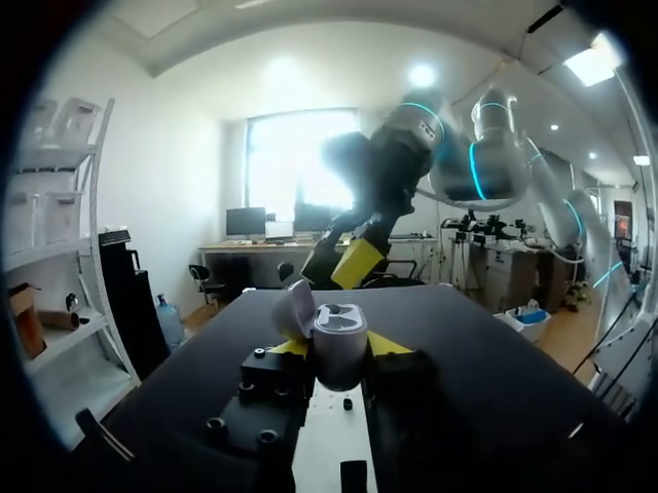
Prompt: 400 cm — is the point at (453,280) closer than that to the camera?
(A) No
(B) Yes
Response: (B)

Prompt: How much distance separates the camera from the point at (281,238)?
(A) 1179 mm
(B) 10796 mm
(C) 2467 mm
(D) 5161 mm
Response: (C)

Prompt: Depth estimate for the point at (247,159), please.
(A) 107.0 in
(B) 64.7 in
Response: (A)

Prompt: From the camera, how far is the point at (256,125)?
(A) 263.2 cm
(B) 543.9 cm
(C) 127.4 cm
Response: (A)

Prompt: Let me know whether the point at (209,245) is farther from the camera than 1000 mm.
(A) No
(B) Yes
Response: (B)

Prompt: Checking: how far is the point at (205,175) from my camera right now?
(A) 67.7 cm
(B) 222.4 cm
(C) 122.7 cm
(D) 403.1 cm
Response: (B)

